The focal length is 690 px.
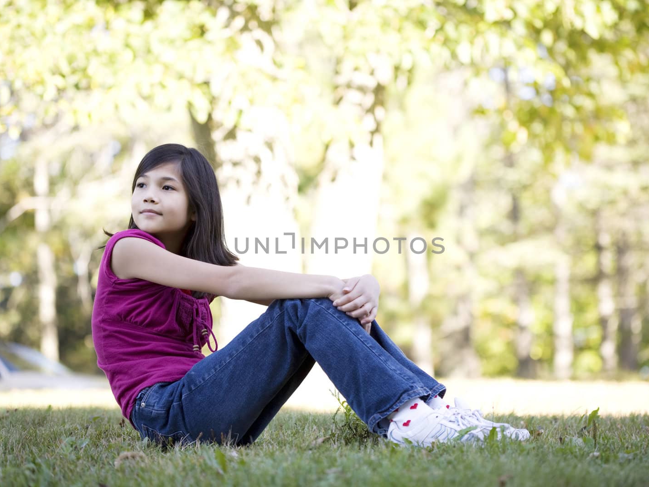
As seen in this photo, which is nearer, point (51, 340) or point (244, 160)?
point (244, 160)

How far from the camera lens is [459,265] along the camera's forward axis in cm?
1910

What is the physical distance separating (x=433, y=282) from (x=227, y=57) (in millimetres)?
14440

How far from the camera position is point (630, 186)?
48.9 feet

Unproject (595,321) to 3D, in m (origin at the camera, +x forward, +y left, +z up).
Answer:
(29.76, -11.79, -3.37)

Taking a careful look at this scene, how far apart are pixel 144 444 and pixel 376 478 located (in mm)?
1184

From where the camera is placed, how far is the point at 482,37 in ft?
19.2

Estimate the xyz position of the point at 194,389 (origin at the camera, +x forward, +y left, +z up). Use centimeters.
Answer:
(253, 48, -53)

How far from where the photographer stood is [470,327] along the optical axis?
18.6 m

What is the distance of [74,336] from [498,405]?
24139 mm

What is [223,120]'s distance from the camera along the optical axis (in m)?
5.83

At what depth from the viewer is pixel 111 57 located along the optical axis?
5.73 meters

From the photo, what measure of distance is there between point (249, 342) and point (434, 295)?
653 inches

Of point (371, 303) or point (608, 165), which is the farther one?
point (608, 165)

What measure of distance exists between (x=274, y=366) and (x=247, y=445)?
36cm

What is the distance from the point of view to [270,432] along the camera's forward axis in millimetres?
3089

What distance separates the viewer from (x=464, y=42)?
18.6 feet

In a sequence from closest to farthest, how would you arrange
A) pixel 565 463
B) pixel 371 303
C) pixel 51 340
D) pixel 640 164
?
pixel 565 463 → pixel 371 303 → pixel 640 164 → pixel 51 340

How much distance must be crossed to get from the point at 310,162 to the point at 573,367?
81.3 feet

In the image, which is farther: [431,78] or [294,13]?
[431,78]

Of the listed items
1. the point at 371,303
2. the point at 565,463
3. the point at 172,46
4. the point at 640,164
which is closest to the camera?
the point at 565,463

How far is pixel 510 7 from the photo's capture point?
595 centimetres

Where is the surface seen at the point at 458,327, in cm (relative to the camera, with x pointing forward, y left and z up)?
(2103, -409, -258)
